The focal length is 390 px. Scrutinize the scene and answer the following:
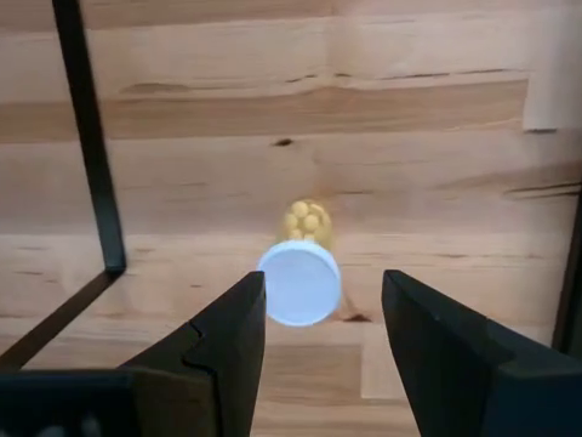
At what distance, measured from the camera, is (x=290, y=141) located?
168mm

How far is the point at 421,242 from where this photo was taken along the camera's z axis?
0.176 meters

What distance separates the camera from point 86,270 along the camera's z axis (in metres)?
0.196

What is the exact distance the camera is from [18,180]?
184mm

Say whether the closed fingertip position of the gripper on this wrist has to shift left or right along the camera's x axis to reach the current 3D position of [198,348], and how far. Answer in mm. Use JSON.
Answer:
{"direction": "left", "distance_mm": 26}

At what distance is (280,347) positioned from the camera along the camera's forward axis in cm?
19.9

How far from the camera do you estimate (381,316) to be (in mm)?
189

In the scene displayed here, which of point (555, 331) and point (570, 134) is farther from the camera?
point (555, 331)

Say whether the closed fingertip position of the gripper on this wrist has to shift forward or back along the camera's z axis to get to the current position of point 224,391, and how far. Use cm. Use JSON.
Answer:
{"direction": "back", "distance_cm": 4.5}

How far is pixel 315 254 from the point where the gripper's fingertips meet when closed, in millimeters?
11

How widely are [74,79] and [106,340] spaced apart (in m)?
0.130

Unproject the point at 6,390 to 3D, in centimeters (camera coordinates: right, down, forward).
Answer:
(-2.6, 1.6, 3.5)

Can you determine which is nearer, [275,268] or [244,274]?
[275,268]

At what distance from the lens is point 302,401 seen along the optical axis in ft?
0.680

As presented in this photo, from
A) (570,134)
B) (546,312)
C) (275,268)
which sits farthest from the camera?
(546,312)

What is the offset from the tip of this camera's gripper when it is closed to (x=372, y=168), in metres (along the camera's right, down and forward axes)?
(0.024, -0.040, 0.059)

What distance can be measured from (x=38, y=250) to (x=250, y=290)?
6.14 inches

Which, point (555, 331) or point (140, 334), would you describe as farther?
point (140, 334)

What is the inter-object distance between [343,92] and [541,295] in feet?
0.421

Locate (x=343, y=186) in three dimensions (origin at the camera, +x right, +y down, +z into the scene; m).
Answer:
(0.023, -0.014, 0.172)

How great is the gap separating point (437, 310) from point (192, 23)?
14.3 cm

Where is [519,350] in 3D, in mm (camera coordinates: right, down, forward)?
(37, 21, 63)

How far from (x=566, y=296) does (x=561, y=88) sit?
90 millimetres

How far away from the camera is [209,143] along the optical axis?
0.563 ft

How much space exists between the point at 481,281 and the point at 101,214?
0.591 ft

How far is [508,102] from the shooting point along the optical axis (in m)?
0.156

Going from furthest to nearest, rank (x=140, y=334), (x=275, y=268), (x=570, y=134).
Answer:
(x=140, y=334), (x=570, y=134), (x=275, y=268)
